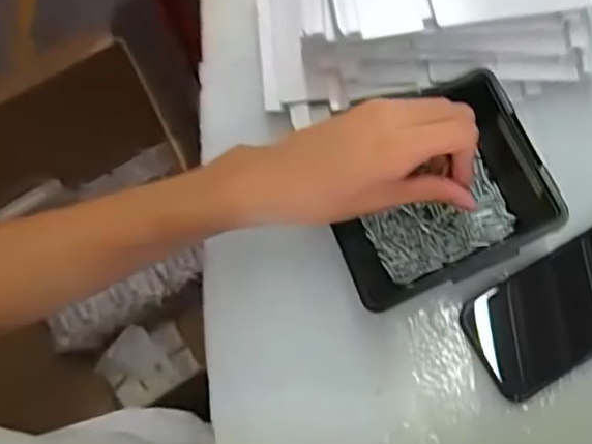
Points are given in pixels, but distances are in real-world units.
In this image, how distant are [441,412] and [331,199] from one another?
6.40 inches

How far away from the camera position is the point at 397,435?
0.399 metres

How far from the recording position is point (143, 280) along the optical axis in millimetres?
1140

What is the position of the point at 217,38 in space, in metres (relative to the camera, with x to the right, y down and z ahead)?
(-0.059, -0.148, 0.500)

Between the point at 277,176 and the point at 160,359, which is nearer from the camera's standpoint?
the point at 277,176

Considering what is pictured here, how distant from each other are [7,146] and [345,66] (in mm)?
671

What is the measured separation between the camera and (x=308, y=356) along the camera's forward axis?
432 mm

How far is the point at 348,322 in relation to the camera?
1.406ft

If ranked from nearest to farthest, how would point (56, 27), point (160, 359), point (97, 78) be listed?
1. point (97, 78)
2. point (160, 359)
3. point (56, 27)

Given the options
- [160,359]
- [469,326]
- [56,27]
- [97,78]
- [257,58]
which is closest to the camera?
[469,326]

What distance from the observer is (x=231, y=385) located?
440 millimetres

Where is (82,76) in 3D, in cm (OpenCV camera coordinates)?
(-28.7, -20.7, 91.2)

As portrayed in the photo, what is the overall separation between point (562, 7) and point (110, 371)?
1065 mm

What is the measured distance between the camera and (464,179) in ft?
1.192

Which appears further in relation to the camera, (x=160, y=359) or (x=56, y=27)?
(x=56, y=27)

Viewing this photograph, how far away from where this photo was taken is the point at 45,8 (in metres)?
1.621

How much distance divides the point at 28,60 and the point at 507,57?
5.031 feet

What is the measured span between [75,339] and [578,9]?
102.2 cm

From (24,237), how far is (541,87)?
36.2cm

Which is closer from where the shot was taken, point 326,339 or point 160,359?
point 326,339

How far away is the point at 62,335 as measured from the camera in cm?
112.0

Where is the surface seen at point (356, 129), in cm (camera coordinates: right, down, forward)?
(3.6, -5.2, 34.0)

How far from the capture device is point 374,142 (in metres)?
0.330
